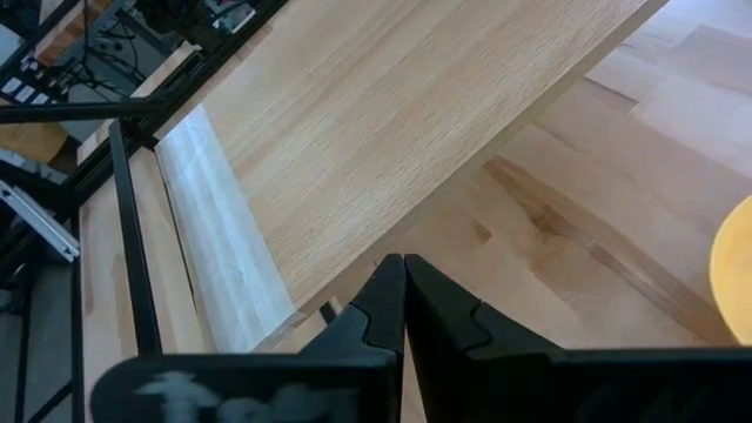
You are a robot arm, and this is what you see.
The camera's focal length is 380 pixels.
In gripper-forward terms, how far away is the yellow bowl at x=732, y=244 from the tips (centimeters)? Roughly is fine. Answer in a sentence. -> Along the gripper's pointing direction, the yellow bowl at x=732, y=244 lies ahead of the fingertips by 8 cm.
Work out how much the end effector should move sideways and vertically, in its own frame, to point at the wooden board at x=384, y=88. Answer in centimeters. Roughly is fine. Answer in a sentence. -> In the gripper frame, pointing the fingers straight at the wooden board at x=384, y=88 calls for a shift of 1 cm left and 5 cm up.
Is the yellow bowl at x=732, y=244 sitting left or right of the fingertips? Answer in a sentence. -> Relative to the end effector, the yellow bowl at x=732, y=244 falls on the right.
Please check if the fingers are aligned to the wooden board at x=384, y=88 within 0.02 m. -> no
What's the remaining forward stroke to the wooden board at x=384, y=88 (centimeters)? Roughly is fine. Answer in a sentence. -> Projected onto the approach axis, the distance from the fingertips to the wooden board at x=384, y=88 comes to 11 cm.
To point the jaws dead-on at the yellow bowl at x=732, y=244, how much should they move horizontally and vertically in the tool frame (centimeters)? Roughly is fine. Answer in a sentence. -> Aligning the claw with the yellow bowl at x=732, y=244 in the gripper's frame takes 17 cm right and 3 cm down.
